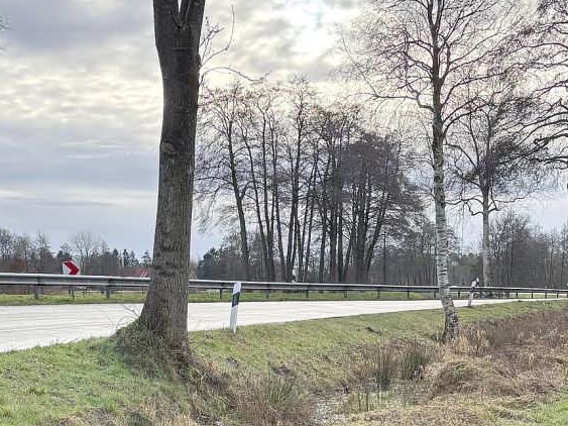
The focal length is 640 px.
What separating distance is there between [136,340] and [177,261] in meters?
1.20

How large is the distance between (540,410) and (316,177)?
33260mm

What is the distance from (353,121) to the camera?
129 ft

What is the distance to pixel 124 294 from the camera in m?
23.2

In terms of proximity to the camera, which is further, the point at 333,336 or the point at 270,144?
the point at 270,144

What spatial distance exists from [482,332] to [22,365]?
1172 centimetres

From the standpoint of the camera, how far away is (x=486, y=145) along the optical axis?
30.3 m

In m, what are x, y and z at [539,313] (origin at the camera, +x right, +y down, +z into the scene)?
(10.10, 3.97, 24.84)

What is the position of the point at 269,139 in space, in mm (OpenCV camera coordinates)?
(-860, -4583, 39937)

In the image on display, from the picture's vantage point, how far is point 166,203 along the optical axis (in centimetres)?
912

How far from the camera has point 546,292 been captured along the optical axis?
47885 millimetres

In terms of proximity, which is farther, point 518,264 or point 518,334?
point 518,264

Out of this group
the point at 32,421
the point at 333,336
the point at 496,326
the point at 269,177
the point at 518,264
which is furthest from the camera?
the point at 518,264

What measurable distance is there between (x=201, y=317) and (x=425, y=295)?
25959 mm

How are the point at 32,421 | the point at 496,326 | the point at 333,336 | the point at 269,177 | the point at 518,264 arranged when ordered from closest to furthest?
the point at 32,421
the point at 333,336
the point at 496,326
the point at 269,177
the point at 518,264

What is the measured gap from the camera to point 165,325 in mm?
9004

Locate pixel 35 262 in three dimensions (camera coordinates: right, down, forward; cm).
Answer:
(-2394, 481, 6293)

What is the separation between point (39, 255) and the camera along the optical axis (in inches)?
2805

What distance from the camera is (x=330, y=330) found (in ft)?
49.5

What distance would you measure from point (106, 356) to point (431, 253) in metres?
56.1

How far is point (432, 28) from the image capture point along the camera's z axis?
638 inches

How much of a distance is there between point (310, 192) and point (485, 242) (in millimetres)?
11471

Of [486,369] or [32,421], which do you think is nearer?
[32,421]
